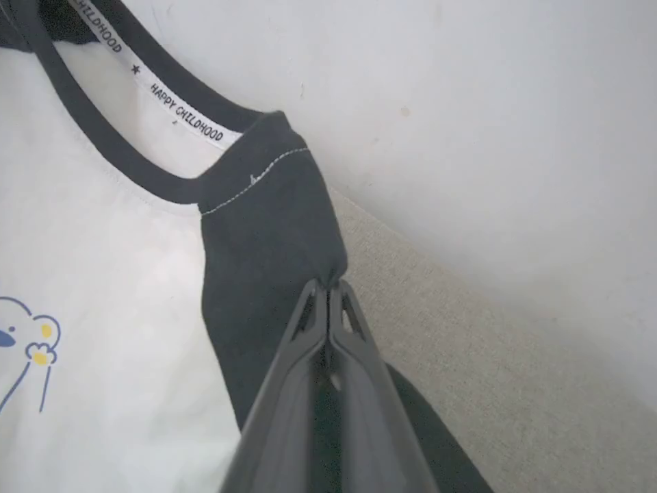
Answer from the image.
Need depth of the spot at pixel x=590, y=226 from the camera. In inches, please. 11.8
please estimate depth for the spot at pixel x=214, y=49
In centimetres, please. 42.6
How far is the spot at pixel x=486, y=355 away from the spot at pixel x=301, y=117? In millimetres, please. 332
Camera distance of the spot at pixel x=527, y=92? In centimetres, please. 25.6
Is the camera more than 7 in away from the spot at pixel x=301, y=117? yes
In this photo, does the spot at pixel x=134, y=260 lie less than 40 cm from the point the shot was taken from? yes
